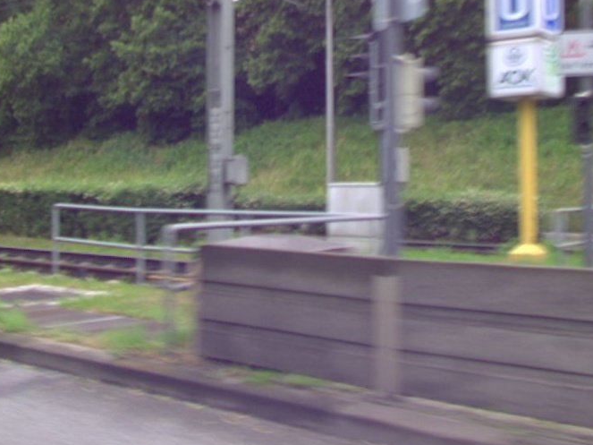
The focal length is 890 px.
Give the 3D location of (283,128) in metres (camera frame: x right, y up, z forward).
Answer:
(-0.58, 3.77, 36.65)

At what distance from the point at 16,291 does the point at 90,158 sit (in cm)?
3145

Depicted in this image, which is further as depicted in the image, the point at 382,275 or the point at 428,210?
the point at 428,210

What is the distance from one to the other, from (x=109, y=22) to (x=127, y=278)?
32137 millimetres

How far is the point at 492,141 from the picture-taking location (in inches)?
1204

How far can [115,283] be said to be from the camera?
10119 millimetres

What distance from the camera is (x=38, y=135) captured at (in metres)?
44.0

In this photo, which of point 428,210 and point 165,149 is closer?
point 428,210

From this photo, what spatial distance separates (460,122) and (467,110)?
130 centimetres

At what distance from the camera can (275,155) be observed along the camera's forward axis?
114ft

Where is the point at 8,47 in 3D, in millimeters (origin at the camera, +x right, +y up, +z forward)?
(-13442, 7907, 40749)

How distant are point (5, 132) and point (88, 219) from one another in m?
30.1

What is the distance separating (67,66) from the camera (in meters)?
43.2

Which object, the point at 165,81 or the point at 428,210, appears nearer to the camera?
the point at 428,210

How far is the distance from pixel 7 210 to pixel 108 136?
23182mm

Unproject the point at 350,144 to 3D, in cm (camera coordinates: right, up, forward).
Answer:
(198, 283, 3326)

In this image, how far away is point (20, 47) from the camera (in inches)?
1598

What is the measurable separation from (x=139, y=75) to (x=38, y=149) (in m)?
8.53

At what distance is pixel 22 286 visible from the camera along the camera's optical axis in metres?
9.90

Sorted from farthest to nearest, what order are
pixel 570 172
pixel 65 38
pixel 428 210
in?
pixel 65 38 → pixel 570 172 → pixel 428 210

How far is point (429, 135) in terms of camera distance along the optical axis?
31826mm

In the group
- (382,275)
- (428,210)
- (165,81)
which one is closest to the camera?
(382,275)

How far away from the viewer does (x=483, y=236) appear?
18.6m
